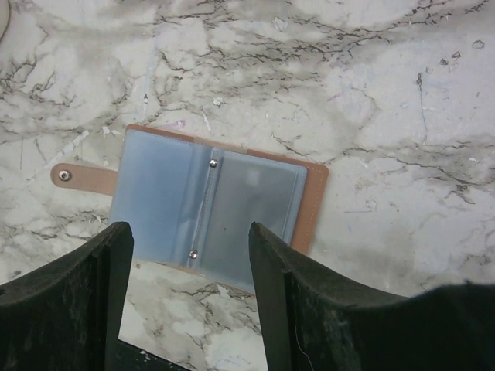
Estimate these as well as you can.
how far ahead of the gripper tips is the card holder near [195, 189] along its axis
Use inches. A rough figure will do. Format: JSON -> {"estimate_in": 3}
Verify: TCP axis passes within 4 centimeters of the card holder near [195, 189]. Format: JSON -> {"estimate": false}
